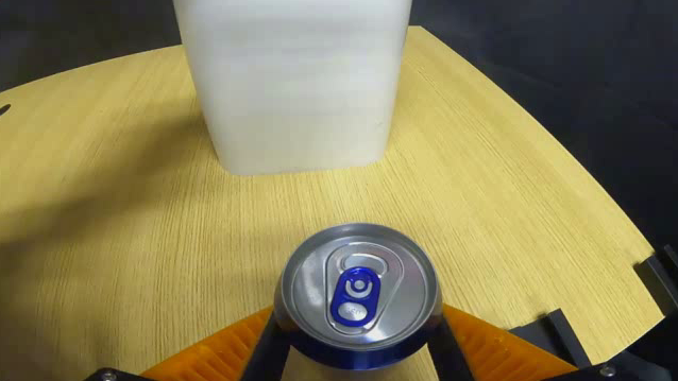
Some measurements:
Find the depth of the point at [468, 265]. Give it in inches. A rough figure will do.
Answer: 9 inches.
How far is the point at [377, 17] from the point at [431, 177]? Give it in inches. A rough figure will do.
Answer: 7 inches.
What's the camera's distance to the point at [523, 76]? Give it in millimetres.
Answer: 630 millimetres.
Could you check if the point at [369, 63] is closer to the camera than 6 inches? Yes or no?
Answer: No.
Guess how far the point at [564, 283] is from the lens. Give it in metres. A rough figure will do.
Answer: 0.22 metres.
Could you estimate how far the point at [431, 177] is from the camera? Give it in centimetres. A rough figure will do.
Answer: 31 centimetres.
